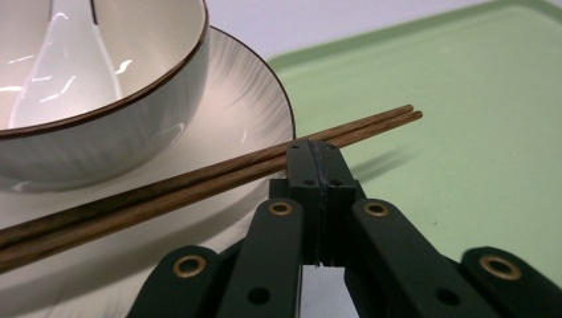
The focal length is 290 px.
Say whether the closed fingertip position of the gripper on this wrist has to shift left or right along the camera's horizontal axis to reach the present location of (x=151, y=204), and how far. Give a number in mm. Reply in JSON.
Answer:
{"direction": "left", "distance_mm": 50}

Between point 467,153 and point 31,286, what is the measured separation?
237mm

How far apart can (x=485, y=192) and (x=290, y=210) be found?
0.504 feet

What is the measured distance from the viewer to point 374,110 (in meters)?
0.195

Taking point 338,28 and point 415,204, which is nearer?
point 415,204

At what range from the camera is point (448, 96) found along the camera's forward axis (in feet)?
0.707

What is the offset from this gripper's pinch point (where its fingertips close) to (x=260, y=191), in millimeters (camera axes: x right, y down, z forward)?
(-20, 8, 26)

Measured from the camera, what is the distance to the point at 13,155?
0.241 ft

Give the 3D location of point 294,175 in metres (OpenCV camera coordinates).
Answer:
(0.004, 0.005, 0.084)

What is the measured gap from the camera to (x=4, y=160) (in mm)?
74

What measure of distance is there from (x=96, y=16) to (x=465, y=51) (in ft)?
0.923

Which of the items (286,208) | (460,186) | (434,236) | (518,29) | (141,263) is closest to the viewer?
(286,208)

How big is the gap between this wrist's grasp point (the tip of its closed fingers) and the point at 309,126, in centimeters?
7.2

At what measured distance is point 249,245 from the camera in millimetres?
60

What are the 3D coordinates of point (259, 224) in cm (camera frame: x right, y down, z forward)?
(-0.5, 1.5, 6.7)

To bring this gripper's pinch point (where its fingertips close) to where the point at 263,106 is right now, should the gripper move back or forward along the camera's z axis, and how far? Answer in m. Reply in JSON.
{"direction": "forward", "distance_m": 0.046}

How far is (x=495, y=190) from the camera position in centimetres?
17.2

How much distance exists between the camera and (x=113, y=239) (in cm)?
12.6

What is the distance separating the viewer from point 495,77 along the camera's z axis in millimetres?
237

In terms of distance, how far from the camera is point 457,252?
0.477 feet

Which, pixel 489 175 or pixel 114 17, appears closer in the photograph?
pixel 114 17

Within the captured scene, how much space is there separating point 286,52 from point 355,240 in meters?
0.162

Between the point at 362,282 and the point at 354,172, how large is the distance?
0.327ft

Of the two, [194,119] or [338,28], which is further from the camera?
[338,28]

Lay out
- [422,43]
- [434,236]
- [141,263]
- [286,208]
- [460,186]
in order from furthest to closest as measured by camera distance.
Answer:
[422,43] → [460,186] → [434,236] → [141,263] → [286,208]

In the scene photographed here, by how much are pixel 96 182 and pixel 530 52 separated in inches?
14.24

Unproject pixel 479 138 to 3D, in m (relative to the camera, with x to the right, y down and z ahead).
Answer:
(0.134, -0.014, 0.194)
